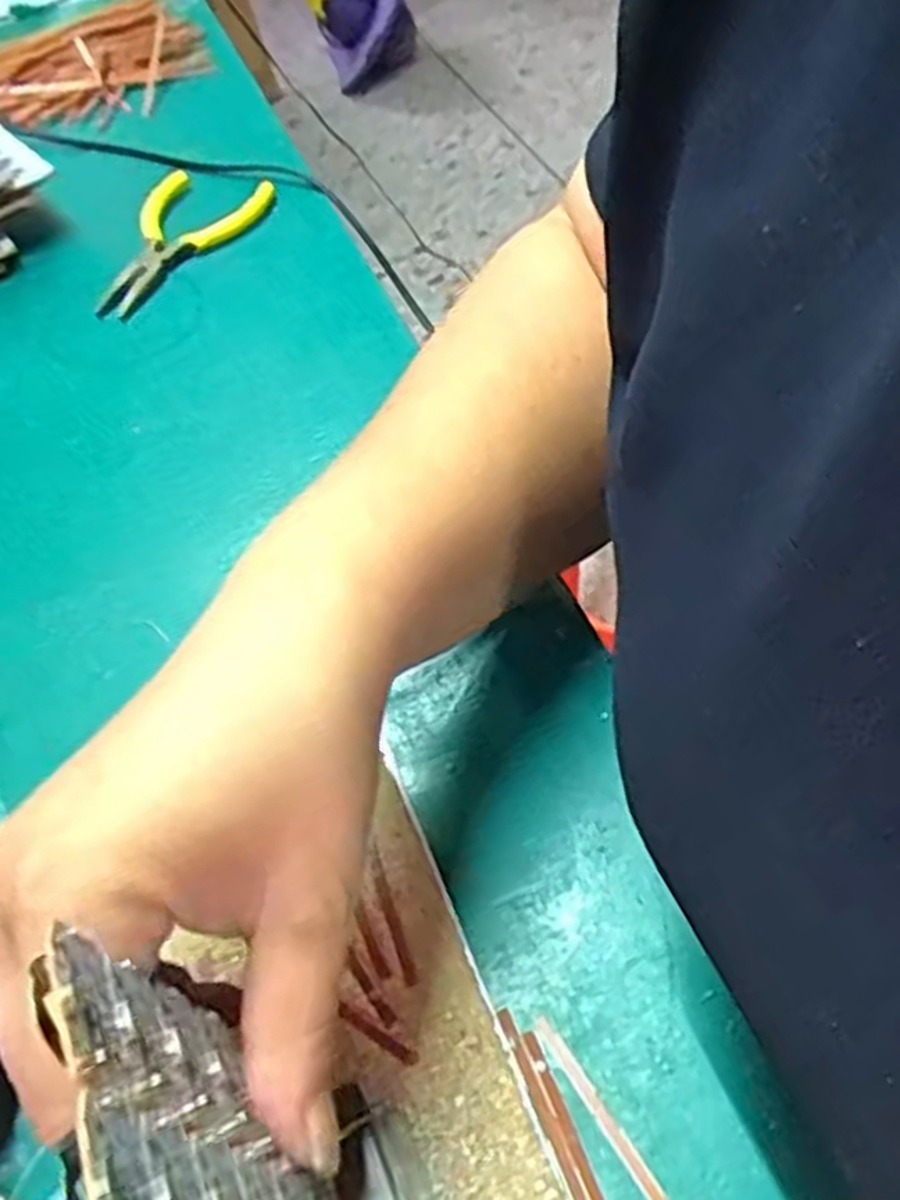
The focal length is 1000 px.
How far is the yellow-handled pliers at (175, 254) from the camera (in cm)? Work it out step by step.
Edges: (95, 311), (271, 181)
Physical span parallel to the image plane ≈ 11.8 cm
Span in pixels = sqrt((271 - 95)^2 + (311 - 181)^2) = 219 px
Depth = focal length * physical span / span in pixels = 1000 * 11.8 / 219 = 53.9 cm
